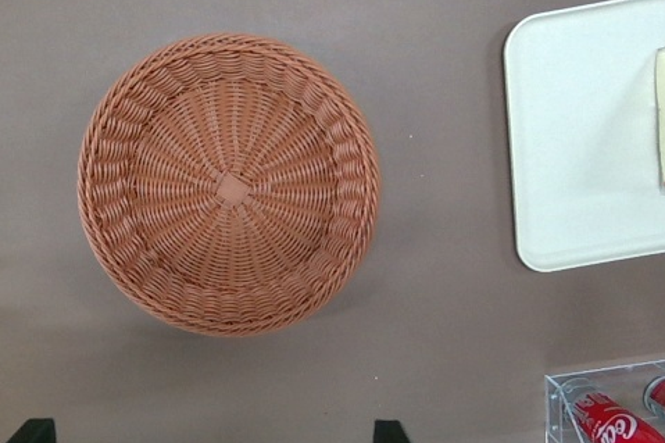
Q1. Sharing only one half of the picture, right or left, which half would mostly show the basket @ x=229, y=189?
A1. left

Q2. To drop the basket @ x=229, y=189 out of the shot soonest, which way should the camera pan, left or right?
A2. right

